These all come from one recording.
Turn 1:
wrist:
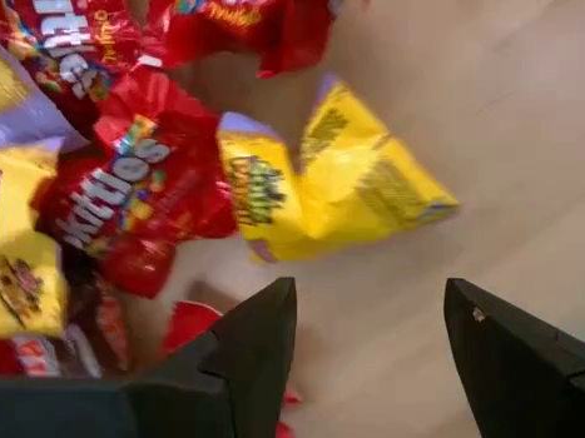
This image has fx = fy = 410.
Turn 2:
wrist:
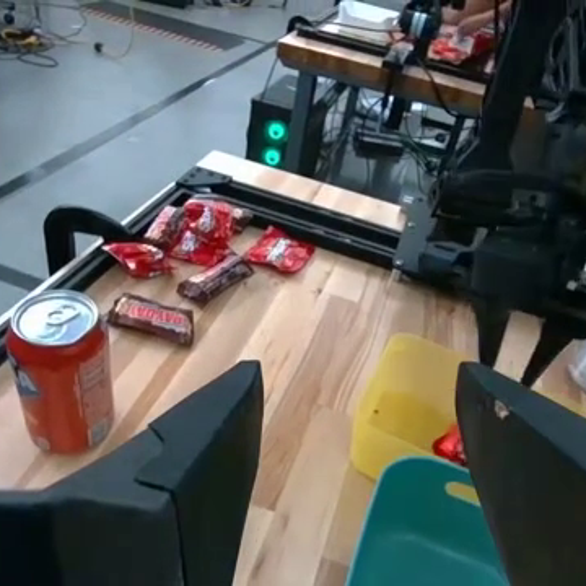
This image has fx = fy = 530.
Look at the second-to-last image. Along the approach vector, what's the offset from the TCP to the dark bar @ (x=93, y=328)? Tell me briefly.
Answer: I'd say 3.5cm.
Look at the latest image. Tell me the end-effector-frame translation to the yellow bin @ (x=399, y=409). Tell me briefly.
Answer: 6.8cm right, 22.0cm down and 34.6cm forward from the fingertips.
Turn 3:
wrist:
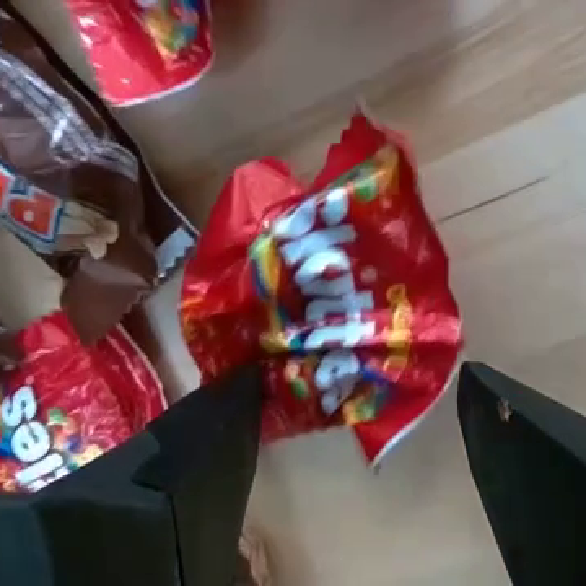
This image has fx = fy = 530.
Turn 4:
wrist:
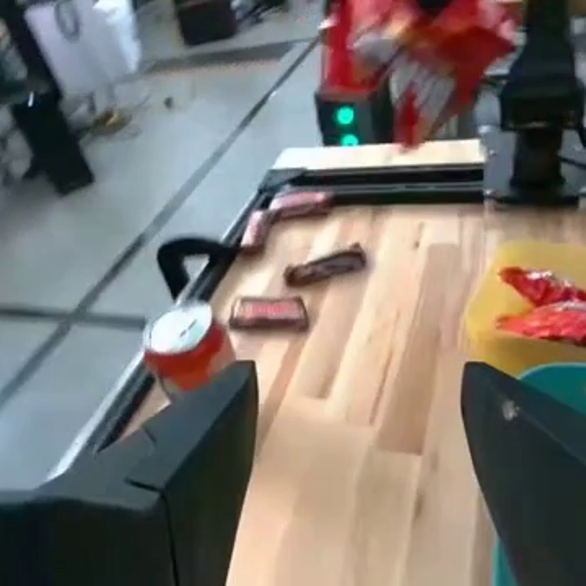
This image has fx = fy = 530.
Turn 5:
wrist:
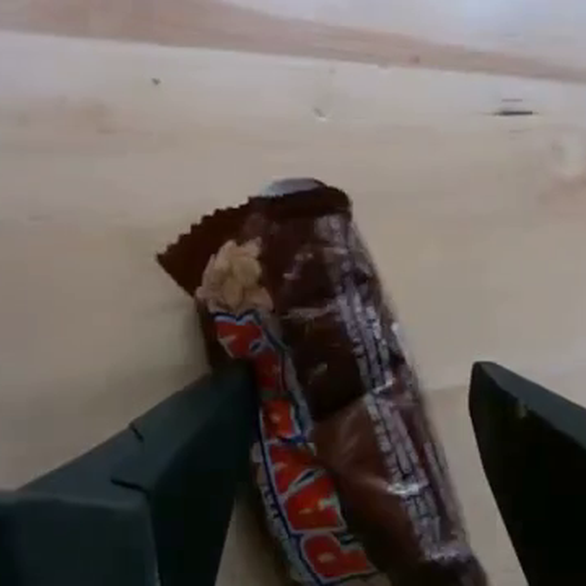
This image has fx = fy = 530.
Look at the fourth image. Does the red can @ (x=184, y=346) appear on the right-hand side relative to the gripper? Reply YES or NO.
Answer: NO
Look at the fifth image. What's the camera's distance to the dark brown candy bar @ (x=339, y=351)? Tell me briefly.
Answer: The dark brown candy bar @ (x=339, y=351) sits about 9.3cm away.
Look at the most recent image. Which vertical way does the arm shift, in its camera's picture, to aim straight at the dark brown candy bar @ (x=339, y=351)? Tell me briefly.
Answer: Go up.
